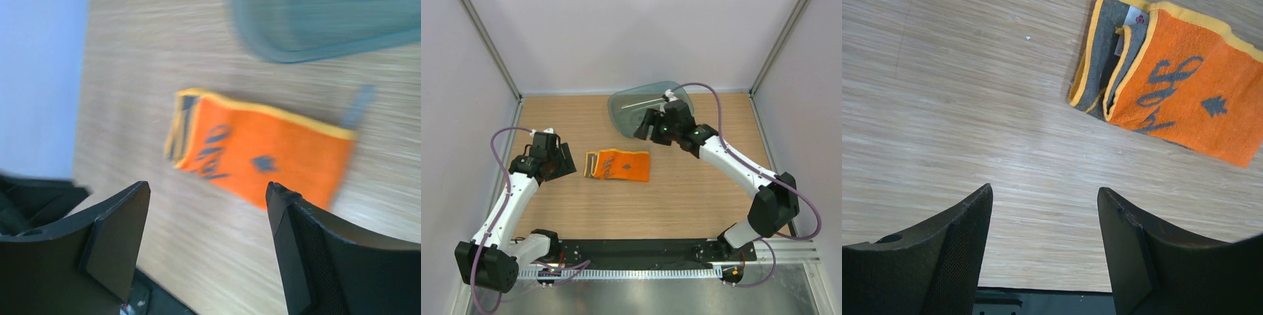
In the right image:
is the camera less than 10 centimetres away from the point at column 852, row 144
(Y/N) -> N.
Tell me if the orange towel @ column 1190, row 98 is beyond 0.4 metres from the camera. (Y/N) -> N.
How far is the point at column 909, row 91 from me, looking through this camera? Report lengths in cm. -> About 24.3 centimetres.
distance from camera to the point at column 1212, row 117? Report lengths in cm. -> About 31.2 centimetres.
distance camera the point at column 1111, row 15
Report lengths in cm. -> About 25.4 centimetres.
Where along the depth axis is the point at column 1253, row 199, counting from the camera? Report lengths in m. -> About 0.374 metres.
